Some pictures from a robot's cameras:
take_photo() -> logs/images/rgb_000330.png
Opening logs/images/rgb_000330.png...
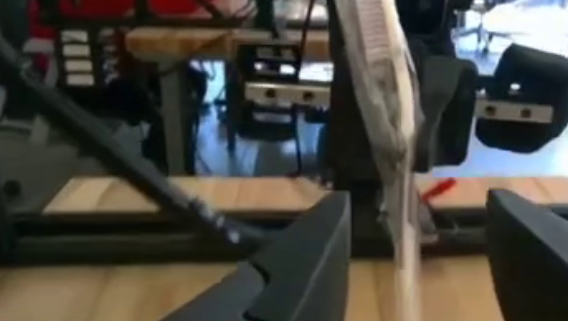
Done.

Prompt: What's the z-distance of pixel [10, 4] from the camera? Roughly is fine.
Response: 170 cm.

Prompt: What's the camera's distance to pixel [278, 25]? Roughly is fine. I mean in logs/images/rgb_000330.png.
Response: 150 cm.

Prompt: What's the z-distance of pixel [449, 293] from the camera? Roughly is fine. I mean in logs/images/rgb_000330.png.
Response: 50 cm.

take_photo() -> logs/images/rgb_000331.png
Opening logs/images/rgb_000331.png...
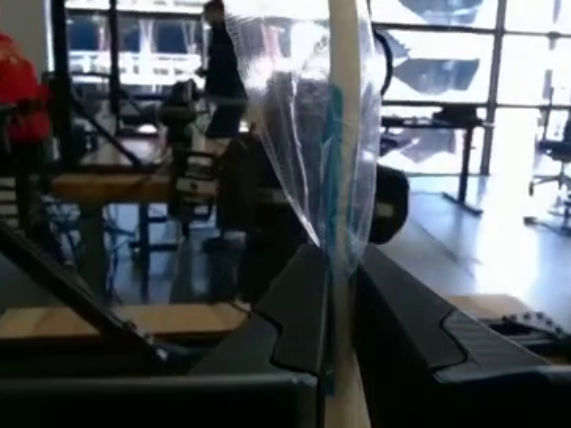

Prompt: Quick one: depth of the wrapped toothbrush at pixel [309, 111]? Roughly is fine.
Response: 10 cm.

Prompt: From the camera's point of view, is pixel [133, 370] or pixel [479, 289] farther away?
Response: Pixel [479, 289].

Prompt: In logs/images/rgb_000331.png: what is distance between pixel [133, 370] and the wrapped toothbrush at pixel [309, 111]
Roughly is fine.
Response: 53 cm.

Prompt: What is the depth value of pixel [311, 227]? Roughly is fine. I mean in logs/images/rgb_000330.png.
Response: 9 cm.

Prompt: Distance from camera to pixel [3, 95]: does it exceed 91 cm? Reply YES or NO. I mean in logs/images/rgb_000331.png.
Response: YES.

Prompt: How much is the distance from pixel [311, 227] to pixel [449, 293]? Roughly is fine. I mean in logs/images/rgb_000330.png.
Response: 45 cm.

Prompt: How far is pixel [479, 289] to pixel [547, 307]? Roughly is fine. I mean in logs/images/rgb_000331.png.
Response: 34 cm.

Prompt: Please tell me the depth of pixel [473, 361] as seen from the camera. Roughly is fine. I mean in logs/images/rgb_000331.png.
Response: 6 cm.

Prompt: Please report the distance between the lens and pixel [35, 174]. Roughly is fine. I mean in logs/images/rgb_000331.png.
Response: 157 cm.

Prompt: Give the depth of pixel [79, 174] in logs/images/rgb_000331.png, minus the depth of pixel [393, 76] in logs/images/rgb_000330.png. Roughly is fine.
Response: 134 cm.

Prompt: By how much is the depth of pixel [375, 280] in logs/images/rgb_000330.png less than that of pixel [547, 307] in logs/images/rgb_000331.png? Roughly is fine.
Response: 205 cm.

